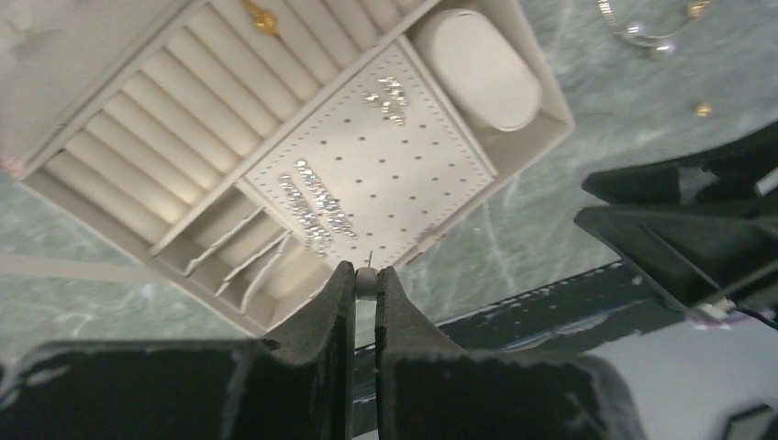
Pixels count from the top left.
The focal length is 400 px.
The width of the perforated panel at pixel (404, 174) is 11.0 cm.
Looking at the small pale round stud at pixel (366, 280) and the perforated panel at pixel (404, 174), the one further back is the perforated panel.
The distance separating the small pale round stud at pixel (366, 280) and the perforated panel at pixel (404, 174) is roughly 10.9 cm.
